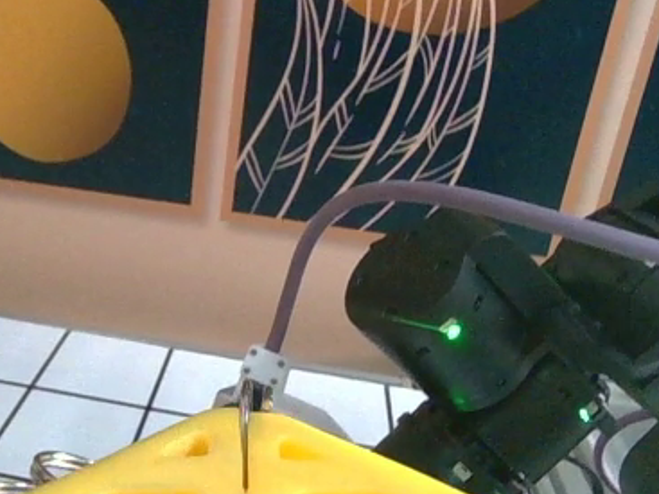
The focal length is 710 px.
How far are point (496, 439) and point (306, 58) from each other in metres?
0.427

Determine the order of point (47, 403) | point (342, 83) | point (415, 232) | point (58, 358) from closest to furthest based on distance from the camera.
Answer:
1. point (415, 232)
2. point (47, 403)
3. point (58, 358)
4. point (342, 83)

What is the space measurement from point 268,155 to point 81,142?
0.187 metres

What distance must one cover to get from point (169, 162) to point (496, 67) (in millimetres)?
318

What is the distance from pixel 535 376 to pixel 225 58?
17.54 inches

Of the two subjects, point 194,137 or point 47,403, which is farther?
point 194,137

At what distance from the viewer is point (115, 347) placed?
0.646m

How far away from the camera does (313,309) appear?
2.444 ft

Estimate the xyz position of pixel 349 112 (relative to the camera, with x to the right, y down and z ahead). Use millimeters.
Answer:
(17, -126, 667)

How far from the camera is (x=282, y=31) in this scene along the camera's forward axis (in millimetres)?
636

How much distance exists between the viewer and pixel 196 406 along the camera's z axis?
59.4cm

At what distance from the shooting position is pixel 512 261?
0.934ft

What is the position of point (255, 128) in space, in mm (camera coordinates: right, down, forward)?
(-71, -113, 672)

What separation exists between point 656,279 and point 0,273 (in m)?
0.642

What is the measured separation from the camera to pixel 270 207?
0.703 meters

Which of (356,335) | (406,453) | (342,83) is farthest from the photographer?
(356,335)

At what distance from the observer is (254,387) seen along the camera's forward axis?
1.104 feet

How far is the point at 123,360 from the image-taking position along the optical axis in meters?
0.631

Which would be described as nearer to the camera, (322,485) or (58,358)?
(322,485)

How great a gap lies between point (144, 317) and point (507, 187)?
390mm

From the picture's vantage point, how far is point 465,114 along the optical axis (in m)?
0.669

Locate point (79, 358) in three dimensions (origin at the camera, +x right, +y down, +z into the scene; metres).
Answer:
(-0.223, 0.100, 0.621)

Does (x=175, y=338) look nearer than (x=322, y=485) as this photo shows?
No
